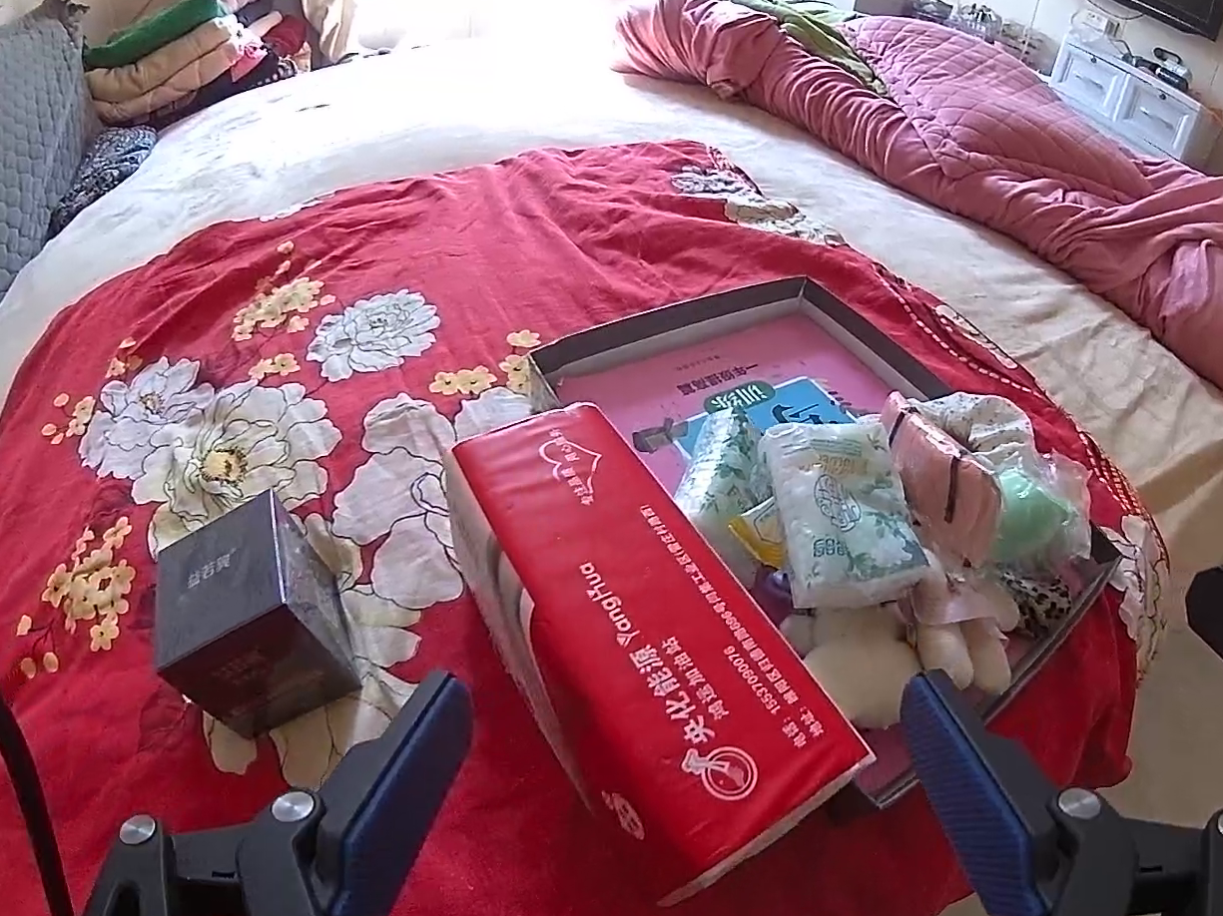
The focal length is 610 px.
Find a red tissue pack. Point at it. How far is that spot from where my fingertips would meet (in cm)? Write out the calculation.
Where the fingertips would meet: at (690, 671), depth ≈ 13.1 cm
Red tissue pack: at (658, 653), depth ≈ 18.2 cm
Forward = object depth − fingertip depth = 18.2 − 13.1 = 5.1 cm
Right of the fingertips ≈ -1.0 cm
Down from the fingertips ≈ 0.8 cm
Distance = √(forward² + right² + down²) = √(5.1² + (-1.0)² + 0.8²) = 5.3 cm
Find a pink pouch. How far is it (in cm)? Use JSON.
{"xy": [937, 473], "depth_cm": 24.6}
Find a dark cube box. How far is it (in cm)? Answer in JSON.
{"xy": [249, 613], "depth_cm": 19.1}
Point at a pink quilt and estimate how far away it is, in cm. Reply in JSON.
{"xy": [997, 124], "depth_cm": 63.3}
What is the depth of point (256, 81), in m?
1.08
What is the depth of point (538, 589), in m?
0.19
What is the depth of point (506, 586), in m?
0.20
